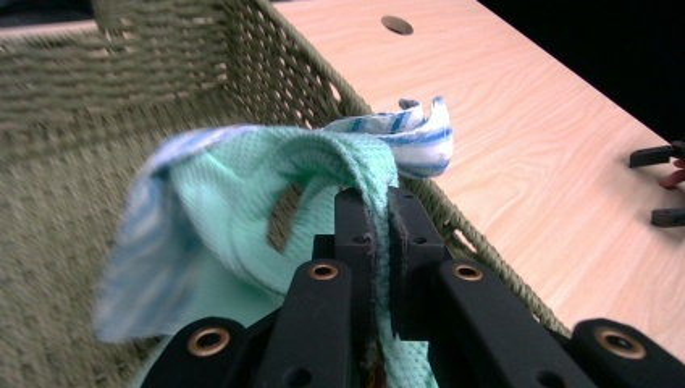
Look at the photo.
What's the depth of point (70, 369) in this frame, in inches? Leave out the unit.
7.0

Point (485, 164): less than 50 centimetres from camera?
yes

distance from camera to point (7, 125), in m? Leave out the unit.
0.239

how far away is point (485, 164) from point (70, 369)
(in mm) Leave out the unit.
372

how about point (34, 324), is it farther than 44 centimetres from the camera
no

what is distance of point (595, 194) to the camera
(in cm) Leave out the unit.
39.7

